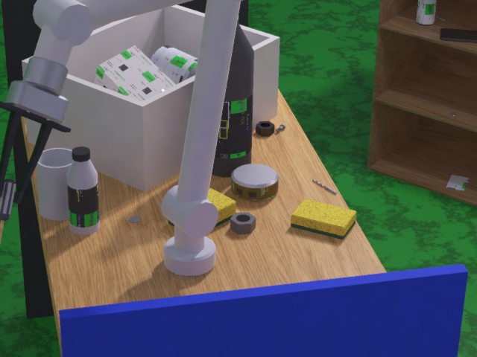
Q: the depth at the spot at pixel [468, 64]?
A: 3.9 metres
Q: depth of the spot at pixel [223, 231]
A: 2.1 metres
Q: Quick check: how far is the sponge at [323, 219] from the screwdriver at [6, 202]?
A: 0.6 metres
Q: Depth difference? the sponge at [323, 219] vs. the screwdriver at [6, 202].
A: 0.4 metres
